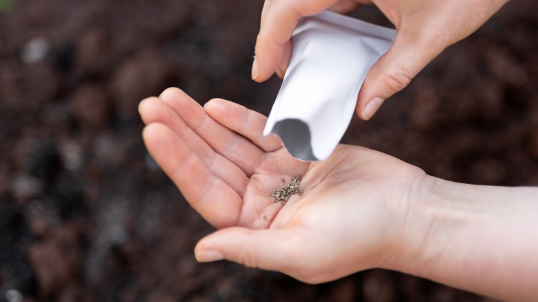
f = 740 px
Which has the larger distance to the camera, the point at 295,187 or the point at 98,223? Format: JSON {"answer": "point at 98,223"}
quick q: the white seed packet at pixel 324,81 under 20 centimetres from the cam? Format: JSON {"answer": false}
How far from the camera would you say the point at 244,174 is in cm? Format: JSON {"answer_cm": 43}
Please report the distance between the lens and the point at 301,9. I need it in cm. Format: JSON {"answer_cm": 42}
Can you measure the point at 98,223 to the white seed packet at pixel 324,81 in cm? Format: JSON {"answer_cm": 22}
